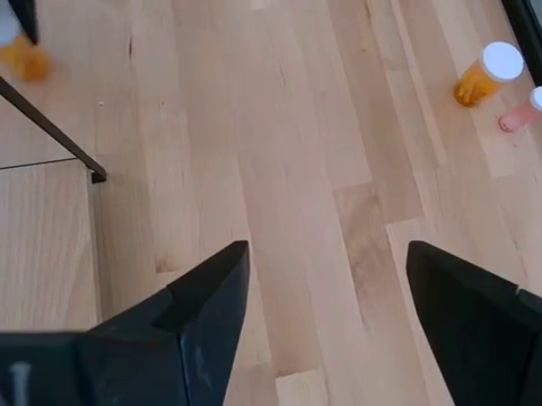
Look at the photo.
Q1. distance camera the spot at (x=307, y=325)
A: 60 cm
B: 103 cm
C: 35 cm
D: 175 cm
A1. C: 35 cm

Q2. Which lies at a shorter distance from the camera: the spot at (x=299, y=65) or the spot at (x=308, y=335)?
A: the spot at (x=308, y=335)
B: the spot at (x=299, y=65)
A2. A: the spot at (x=308, y=335)

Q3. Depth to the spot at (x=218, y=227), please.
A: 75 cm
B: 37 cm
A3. B: 37 cm

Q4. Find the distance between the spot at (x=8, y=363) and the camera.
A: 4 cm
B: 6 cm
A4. A: 4 cm

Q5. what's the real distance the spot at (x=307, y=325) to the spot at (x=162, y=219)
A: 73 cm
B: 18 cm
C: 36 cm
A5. B: 18 cm

